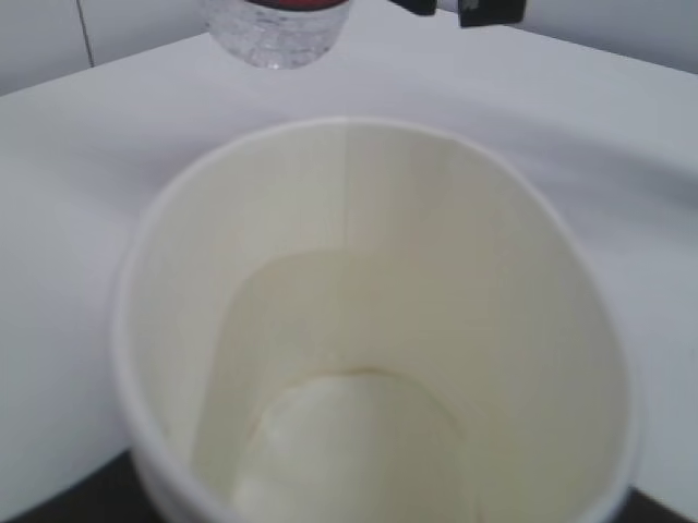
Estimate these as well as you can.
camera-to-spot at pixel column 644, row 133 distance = 41.6 cm
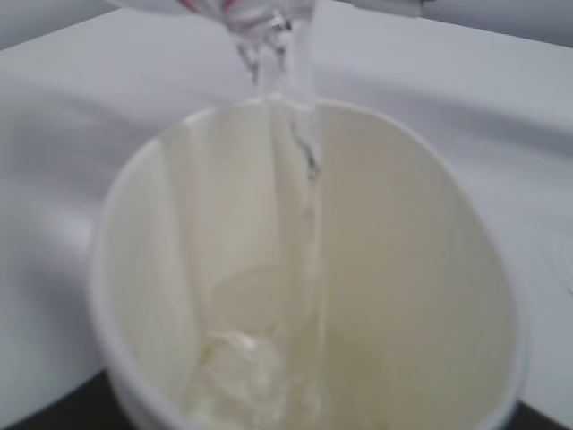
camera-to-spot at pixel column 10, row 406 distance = 15.6 cm
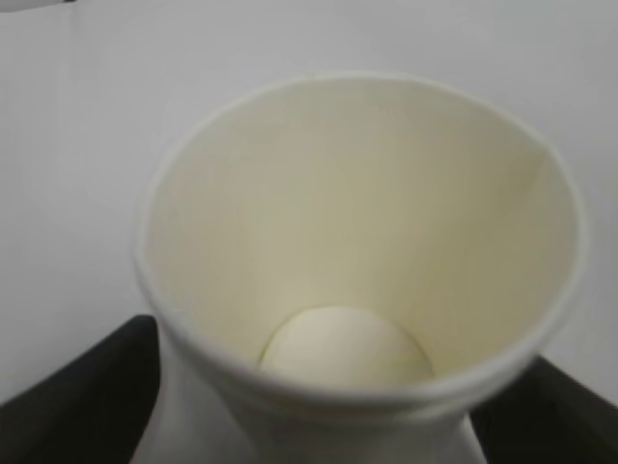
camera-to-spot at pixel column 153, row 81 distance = 26.6 cm
